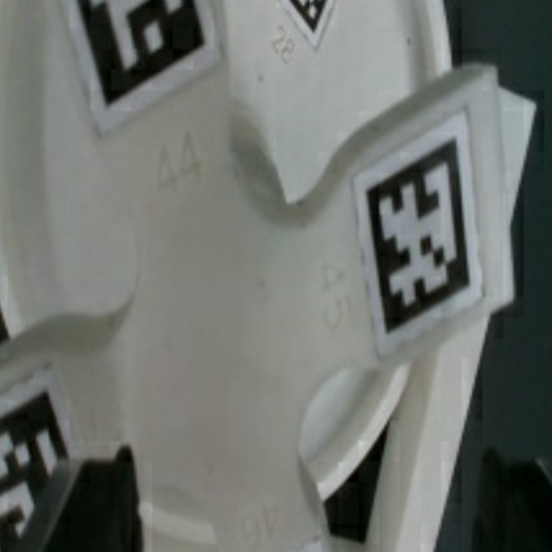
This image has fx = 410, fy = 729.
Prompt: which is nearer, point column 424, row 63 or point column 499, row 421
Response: point column 424, row 63

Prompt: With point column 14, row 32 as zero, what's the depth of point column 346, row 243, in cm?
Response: -8.4

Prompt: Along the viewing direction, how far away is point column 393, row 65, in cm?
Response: 19.1

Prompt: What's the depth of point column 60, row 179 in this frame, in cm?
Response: 18.5

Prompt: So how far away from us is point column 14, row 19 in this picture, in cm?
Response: 17.0

